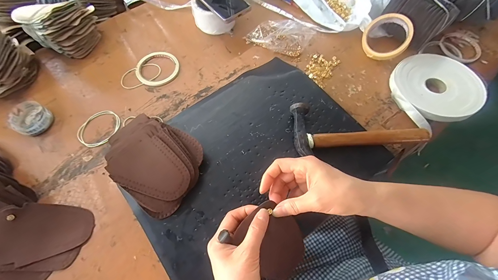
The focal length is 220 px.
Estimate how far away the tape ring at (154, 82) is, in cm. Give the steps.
Edge pixels: (135, 69), (179, 69)
Actual size across the view ≈ 9.9 cm
Size in the image = 179 - 135 = 44 px
Distance = focal length × actual size / size in the image = 220 × 9.9 / 44 = 49.5 cm
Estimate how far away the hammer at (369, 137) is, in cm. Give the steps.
Edge pixels: (294, 146), (427, 131)
Actual size across the view ≈ 24.3 cm
Size in the image = √((427 - 294)² + (146 - 131)²) = 134 px
Distance = focal length × actual size / size in the image = 220 × 24.3 / 134 = 39.9 cm
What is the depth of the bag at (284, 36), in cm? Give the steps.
Edge pixels: (244, 38), (316, 31)
Actual size across the view ≈ 17.3 cm
Size in the image = √((316 - 244)² + (38 - 31)²) = 72 px
Distance = focal length × actual size / size in the image = 220 × 17.3 / 72 = 52.9 cm
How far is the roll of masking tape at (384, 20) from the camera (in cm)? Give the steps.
Edge pixels: (362, 36), (412, 36)
Actual size across the view ≈ 11.4 cm
Size in the image = 412 - 362 = 50 px
Distance = focal length × actual size / size in the image = 220 × 11.4 / 50 = 50.2 cm
